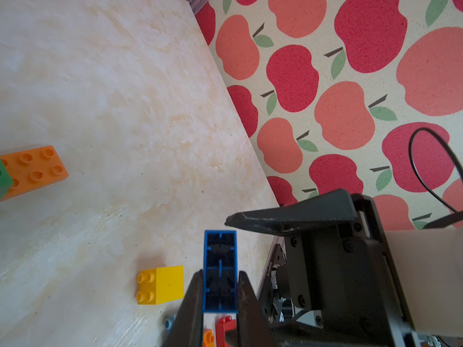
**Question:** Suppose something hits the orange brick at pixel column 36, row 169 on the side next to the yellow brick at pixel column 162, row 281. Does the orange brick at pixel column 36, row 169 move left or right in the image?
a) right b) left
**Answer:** b) left

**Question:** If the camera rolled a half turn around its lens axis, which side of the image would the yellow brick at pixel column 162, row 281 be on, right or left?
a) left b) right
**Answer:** b) right

